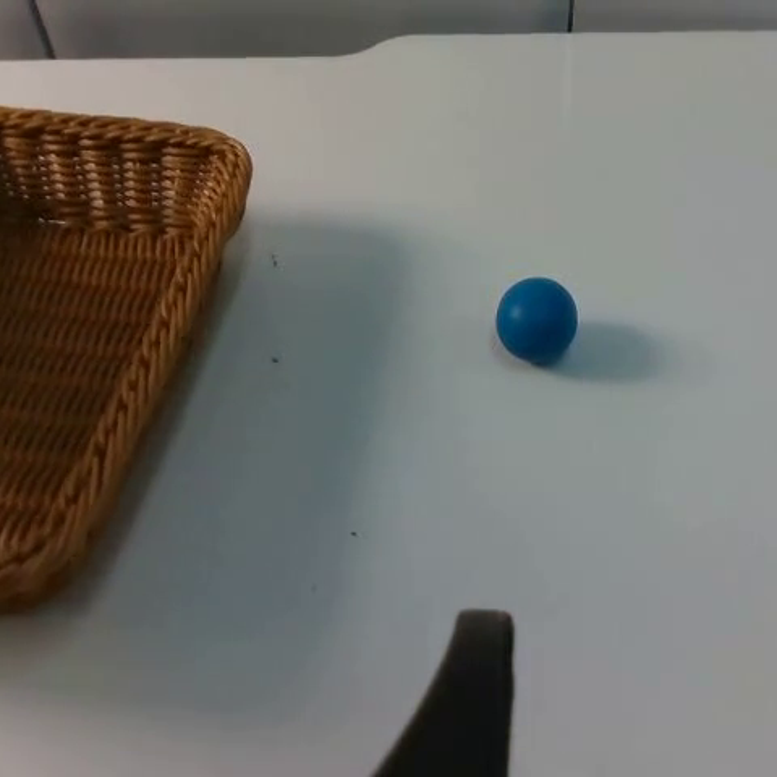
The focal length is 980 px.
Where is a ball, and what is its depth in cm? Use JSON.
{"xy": [534, 319], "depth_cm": 47.6}
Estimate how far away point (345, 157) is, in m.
0.60
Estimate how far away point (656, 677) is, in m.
0.40
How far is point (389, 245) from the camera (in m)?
0.56
